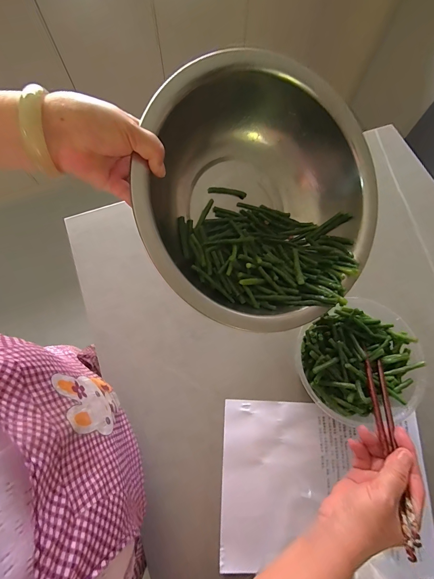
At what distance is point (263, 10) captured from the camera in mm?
1334

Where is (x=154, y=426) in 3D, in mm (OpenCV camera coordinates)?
(-92, 201, 420)

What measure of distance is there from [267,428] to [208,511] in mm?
134

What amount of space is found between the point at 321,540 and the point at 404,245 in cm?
46.9

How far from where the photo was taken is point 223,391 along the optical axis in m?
0.436

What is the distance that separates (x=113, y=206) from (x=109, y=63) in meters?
1.115

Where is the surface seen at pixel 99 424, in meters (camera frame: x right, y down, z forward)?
(-0.119, 0.137, 0.290)

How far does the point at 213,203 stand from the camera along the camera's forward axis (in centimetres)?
40.4

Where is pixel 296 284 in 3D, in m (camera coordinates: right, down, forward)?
(0.104, -0.007, 0.373)

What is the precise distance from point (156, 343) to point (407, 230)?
48.8 centimetres

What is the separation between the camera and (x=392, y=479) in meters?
0.285

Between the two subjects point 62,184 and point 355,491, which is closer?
point 355,491

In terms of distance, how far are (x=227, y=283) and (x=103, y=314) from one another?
23.1 cm

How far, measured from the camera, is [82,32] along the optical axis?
3.488 feet

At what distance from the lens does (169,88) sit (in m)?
0.288

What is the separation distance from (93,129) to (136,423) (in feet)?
1.236

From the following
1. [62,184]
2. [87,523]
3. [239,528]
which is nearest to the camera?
[87,523]

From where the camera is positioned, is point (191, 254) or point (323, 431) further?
point (323, 431)

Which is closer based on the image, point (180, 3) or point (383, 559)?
point (383, 559)

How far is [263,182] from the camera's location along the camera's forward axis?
423 millimetres

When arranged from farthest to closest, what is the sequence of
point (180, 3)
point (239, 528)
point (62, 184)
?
point (62, 184)
point (180, 3)
point (239, 528)

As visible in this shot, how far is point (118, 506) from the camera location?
25.0 centimetres

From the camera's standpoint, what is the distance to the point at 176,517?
0.393m
